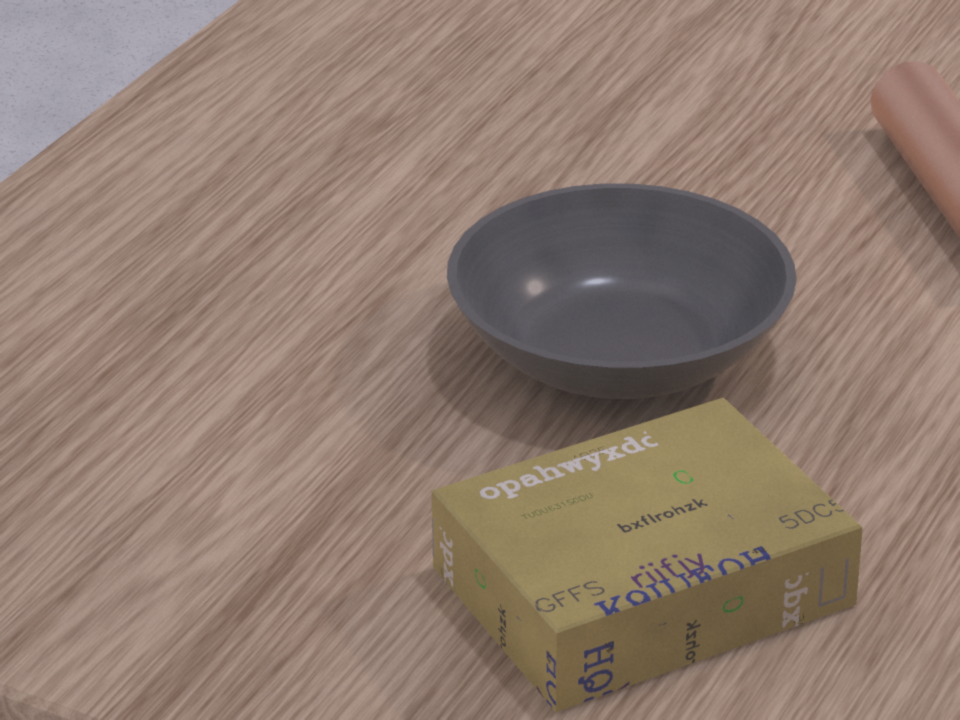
Checking: how far is the spot at pixel (x=605, y=98) from my camera right now? Answer in a sentence.
Answer: The spot at pixel (x=605, y=98) appears at a camera distance of 1011 mm.
Looking at this photo, what's the depth of the box seen at (x=643, y=551)? Answer in a sentence.
Answer: The box seen at (x=643, y=551) lies at roughly 745 mm from the camera.
Tell me how far into the scene the spot at pixel (x=329, y=653) sits, measured from the camera. Answer in a sentence.
Answer: The camera is separated from the spot at pixel (x=329, y=653) by 754 mm.
The spot at pixel (x=641, y=49) or the bowl seen at (x=621, y=287): which one is nearer the camera? Answer in a sentence.
Answer: Checking the spot at pixel (x=641, y=49) against the bowl seen at (x=621, y=287), the one with less depth is the bowl seen at (x=621, y=287).
